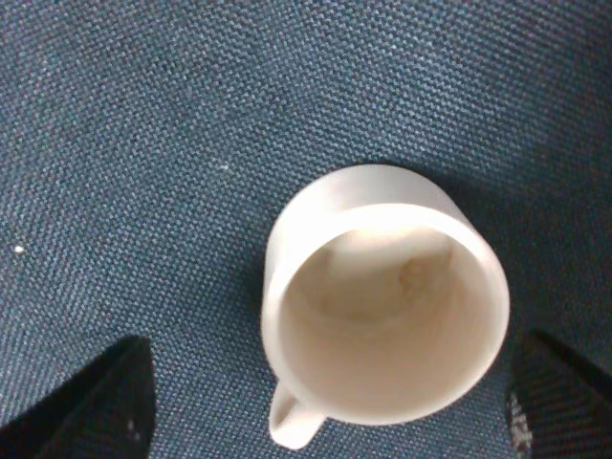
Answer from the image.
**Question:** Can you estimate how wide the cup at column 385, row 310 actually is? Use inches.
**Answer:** about 2 inches

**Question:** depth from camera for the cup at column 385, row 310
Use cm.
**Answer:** about 16 centimeters

